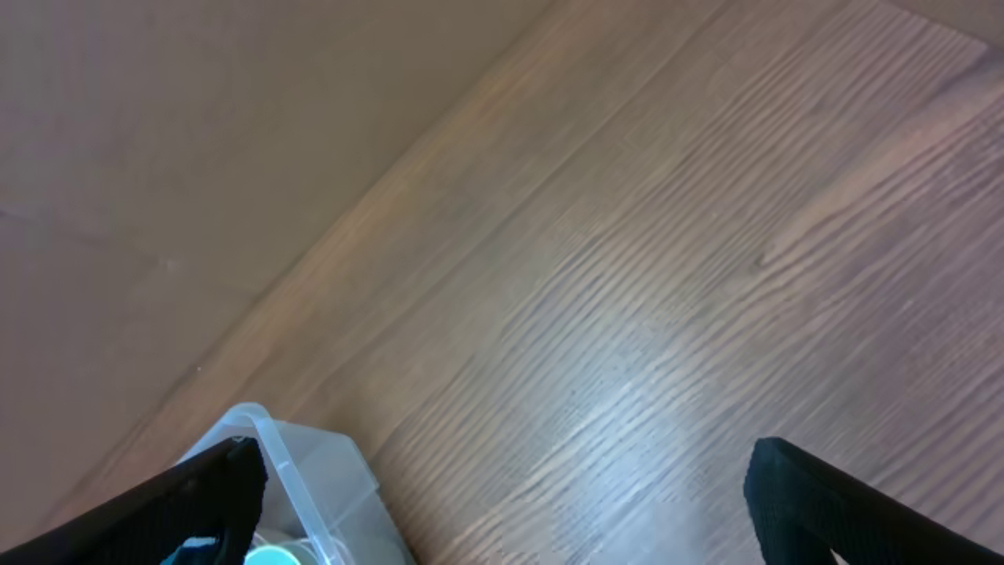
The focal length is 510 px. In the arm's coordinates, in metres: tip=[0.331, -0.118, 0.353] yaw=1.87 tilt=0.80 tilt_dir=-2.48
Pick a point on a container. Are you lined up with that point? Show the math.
Container: pixel (322, 509)
Going straight down, the gripper lands at: (652, 450)
Gap right in the picture ~ -0.235 m
Gap up in the picture ~ -0.045 m
Picture right, in the arm's axes = (cos(yaw), sin(yaw)) = (cos(1.87), sin(1.87)) = (-0.295, 0.956)
Picture up, in the arm's axes = (-sin(yaw), cos(yaw)) = (-0.956, -0.295)
Move = gap right * picture right + gap up * picture up = -0.235 * (-0.295, 0.956) + (-0.045) * (-0.956, -0.295) = (0.112, -0.211) m
Target = tip + move = (0.331, -0.118) + (0.112, -0.211) = (0.443, -0.329) m
Length of the move = sqrt(0.112**2 + (-0.211)**2) = 0.239 m
Lined up (within 0.02 m)? 0.239 >= 0.02, so no
